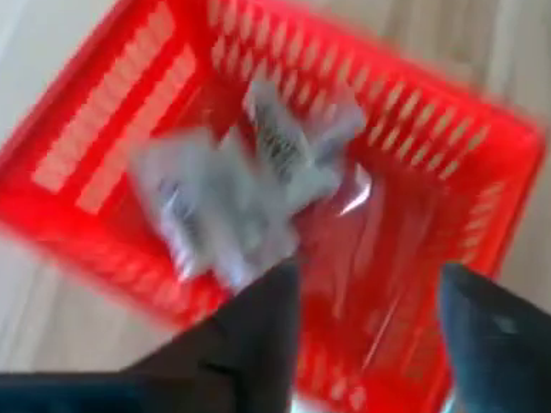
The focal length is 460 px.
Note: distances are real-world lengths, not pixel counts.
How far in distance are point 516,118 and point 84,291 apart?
0.577 feet

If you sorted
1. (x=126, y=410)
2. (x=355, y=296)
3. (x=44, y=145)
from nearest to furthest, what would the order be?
(x=126, y=410) < (x=44, y=145) < (x=355, y=296)

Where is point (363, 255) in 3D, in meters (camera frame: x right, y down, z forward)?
(0.038, 0.021, 0.192)

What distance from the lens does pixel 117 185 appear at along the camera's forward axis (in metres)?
0.195

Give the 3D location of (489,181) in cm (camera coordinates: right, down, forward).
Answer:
(8.2, -1.0, 16.8)

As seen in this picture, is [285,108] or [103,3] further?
[103,3]

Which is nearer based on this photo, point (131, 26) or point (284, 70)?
point (131, 26)

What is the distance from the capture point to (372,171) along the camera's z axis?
201mm

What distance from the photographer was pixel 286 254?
18.9 centimetres

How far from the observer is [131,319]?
0.628ft

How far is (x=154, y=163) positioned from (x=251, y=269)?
5.8 centimetres

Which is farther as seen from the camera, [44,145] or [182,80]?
[182,80]

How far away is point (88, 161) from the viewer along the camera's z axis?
0.581 feet

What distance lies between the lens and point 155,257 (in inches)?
7.38

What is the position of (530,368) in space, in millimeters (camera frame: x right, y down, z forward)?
(38, 24, 65)

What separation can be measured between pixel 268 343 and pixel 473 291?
4.2 centimetres

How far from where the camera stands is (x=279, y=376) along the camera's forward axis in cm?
8.4

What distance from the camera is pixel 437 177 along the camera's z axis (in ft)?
0.637

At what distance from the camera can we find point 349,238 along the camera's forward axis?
0.194 m

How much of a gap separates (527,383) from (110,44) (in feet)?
0.521

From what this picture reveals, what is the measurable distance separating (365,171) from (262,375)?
14.0cm

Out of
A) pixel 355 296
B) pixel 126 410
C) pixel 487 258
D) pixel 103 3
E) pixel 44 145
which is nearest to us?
pixel 126 410

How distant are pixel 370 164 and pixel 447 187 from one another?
0.035 m
